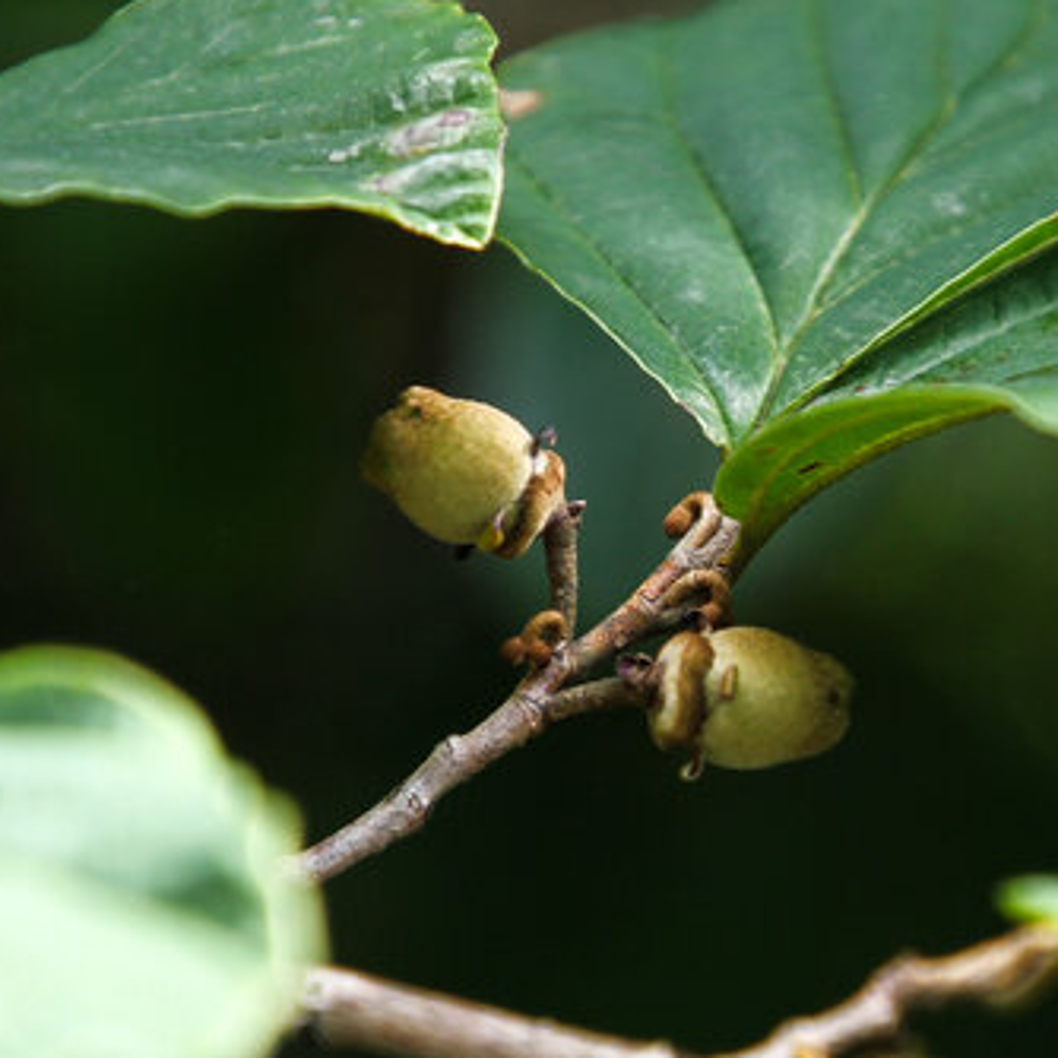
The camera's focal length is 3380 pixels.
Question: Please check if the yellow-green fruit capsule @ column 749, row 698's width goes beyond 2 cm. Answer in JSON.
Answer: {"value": false}

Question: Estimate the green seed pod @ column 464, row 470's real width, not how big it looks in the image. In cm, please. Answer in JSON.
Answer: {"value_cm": 1.0}

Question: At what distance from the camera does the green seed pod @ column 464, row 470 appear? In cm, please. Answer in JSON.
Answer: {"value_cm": 23.6}

